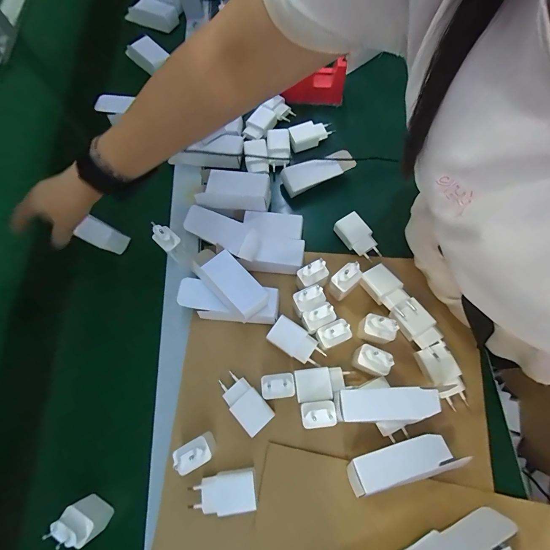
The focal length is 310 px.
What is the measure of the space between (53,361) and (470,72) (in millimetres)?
614

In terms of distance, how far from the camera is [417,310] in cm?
40.9

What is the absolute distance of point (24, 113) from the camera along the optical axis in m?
0.688

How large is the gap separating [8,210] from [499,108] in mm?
1130

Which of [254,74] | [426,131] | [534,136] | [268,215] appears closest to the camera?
[534,136]

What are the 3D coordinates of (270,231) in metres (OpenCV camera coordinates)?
(-0.006, -0.065, 0.455)

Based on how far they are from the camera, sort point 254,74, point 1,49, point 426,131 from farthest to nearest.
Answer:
point 1,49 → point 254,74 → point 426,131

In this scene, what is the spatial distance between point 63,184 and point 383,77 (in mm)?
520

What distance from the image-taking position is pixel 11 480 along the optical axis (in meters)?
0.445

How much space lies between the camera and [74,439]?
0.493 meters

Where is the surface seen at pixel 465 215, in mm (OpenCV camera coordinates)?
(140, -44, 226)

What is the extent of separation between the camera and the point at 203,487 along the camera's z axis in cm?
35.7

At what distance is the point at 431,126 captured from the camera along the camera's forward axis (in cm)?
21.4

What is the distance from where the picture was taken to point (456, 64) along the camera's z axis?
0.182 meters

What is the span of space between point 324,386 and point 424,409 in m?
0.113

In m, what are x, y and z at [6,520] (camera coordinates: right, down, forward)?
(-0.376, 0.344, 0.429)

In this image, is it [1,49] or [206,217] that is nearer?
[206,217]

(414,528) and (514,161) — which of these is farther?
(414,528)

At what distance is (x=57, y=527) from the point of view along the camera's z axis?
324mm

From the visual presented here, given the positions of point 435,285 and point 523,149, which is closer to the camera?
point 523,149

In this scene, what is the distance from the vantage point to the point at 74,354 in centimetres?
50.0

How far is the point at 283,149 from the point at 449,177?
343 millimetres

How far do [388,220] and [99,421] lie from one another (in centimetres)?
58.4
